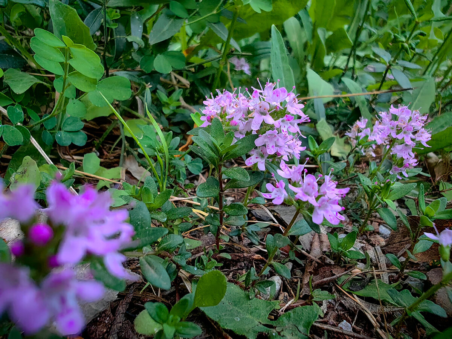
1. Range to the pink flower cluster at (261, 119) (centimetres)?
11.1 cm.
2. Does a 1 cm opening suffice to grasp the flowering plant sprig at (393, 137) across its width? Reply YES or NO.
NO.
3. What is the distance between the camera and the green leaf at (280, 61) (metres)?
0.169 m.
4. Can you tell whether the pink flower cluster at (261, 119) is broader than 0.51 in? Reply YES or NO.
YES.
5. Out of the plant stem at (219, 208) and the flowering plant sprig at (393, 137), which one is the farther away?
The flowering plant sprig.
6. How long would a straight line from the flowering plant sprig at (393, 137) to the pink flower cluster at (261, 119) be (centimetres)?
6.1 cm.
